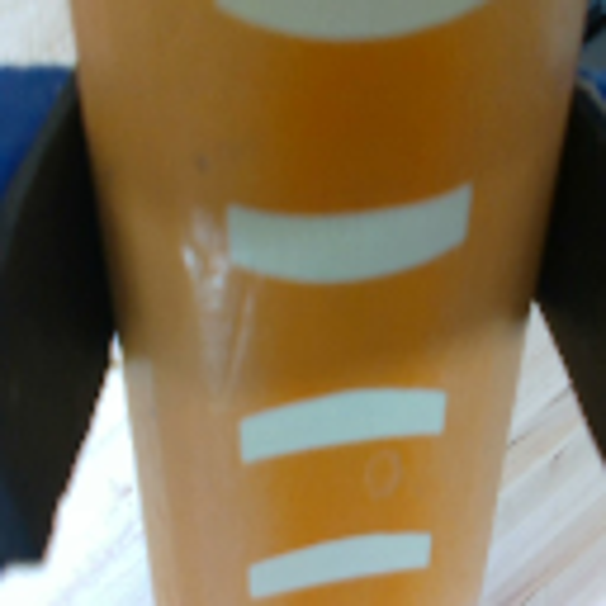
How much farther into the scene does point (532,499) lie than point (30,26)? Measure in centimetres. 19.1 cm.
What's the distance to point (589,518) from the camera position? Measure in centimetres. 48.8 cm.
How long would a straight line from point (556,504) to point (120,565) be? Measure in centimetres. 33.3 cm.
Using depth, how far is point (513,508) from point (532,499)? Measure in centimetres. 1.6 cm.
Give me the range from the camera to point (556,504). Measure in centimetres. 47.2 cm.
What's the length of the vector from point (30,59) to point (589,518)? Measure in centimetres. 47.5 cm.
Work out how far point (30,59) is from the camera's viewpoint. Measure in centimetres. 27.6 cm.
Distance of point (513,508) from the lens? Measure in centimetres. 46.1 cm.
